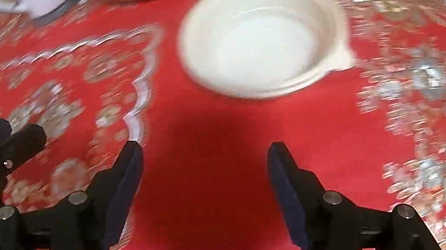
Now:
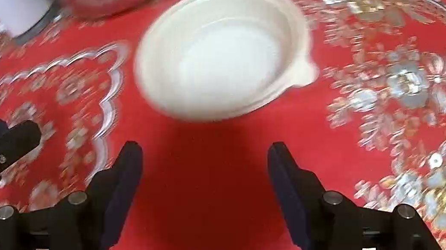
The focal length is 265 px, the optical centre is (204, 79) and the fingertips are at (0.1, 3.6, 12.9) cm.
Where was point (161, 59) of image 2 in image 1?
[200, 40]
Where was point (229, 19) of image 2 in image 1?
[267, 9]
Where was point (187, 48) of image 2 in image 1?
[225, 32]
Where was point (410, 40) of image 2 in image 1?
[431, 39]
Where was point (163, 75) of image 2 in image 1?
[205, 55]
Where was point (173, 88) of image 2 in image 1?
[213, 68]
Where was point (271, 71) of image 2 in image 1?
[308, 57]
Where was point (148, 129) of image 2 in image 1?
[186, 107]
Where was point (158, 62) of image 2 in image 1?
[200, 43]
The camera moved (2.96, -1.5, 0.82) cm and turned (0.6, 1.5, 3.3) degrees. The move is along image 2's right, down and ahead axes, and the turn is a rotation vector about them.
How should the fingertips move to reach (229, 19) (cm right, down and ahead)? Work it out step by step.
In image 1: (267, 9)
Lens distortion: small
Without the rotation = (267, 9) rotated by (-0.6, -1.5, -3.3) degrees = (256, 9)
Disparity in x = 256 − 229 = 27 px
Pixels from centre = 256 − 204 = 52 px
Depth = (focal length × move right − pixels from centre × move ahead) / disparity = (265 × 2.96 − 52 × 0.82) / 27 = (784.4 − 42.64) / 27 = 741.76 / 27 = 27.5 cm
Right of the camera = (x − centre x) × depth / focal length = (229 − 204) × 27.5 / 265 = 2.6 cm
Down from the camera = (y − centre y) × depth / focal length = (19 − 79) × 27.5 / 265 = -6.2 cm
From the fingertips = (right, down, depth) − fingertips = (2.6, -6.2, 27.5) − (0.1, 3.6, 12.9) = (2.5, -9.8, 14.6) cm
Would closing now pinch that exact spot? no
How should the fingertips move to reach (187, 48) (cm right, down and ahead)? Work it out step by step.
In image 1: (225, 32)
Lens distortion: small
Without the rotation = (225, 32) rotated by (-0.6, -1.5, -3.3) degrees = (215, 34)
Disparity in x = 215 − 187 = 28 px
Pixels from centre = 215 − 204 = 11 px
Depth = (focal length × move right − pixels from centre × move ahead) / disparity = (265 × 2.96 − 11 × 0.82) / 28 = (784.4 − 9.02) / 28 = 775.38 / 28 = 27.7 cm
Right of the camera = (x − centre x) × depth / focal length = (187 − 204) × 27.7 / 265 = -1.8 cm
Down from the camera = (y − centre y) × depth / focal length = (48 − 79) × 27.7 / 265 = -3.2 cm
From the fingertips = (right, down, depth) − fingertips = (-1.8, -3.2, 27.7) − (0.1, 3.6, 12.9) = (-1.9, -6.8, 14.8) cm
Would closing now pinch that exact spot? no
